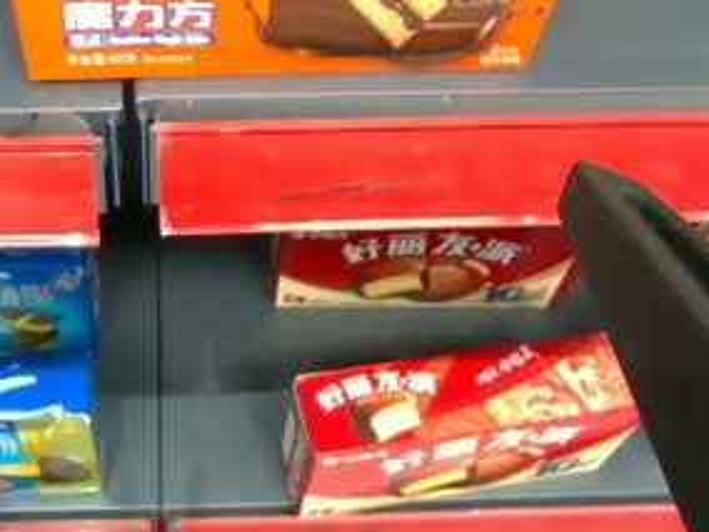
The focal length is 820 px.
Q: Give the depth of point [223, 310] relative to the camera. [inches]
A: 28.0 inches
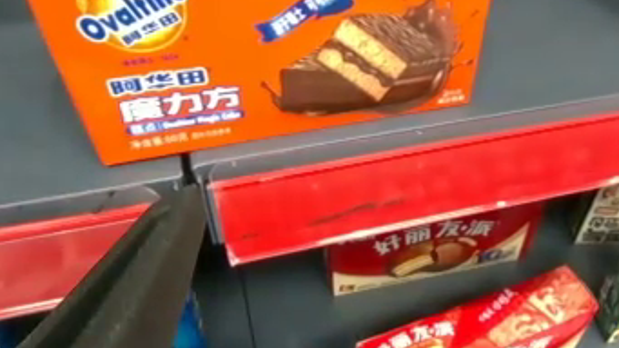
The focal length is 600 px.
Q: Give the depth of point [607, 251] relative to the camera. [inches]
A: 28.5 inches
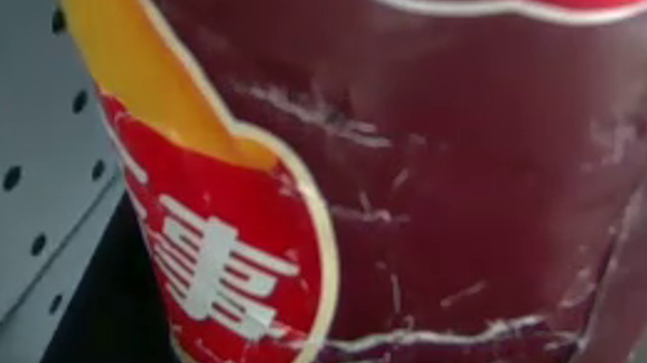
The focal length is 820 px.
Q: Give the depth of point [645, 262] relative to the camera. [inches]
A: 2.2 inches
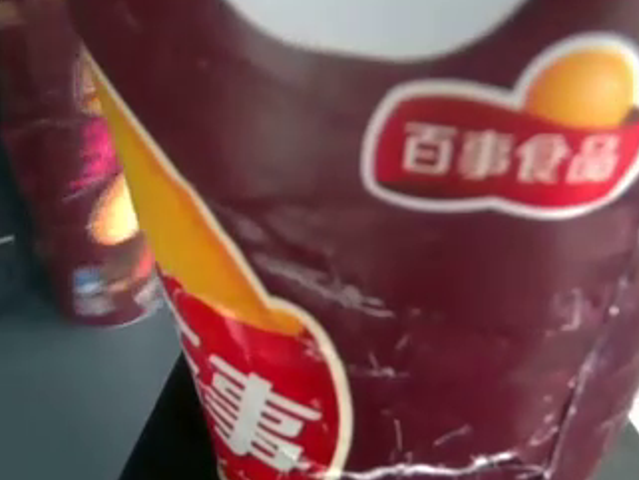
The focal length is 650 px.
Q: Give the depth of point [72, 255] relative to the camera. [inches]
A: 13.6 inches
